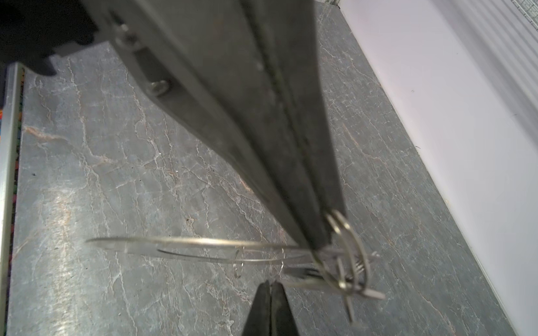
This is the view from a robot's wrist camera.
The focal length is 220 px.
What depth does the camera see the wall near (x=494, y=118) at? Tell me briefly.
Maybe 433 mm.
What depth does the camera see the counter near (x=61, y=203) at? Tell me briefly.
Maybe 252 mm.
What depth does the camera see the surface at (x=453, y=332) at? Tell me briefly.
Maybe 363 mm.
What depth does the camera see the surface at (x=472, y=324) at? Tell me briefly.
Maybe 382 mm.
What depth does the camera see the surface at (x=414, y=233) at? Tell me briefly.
Maybe 421 mm.
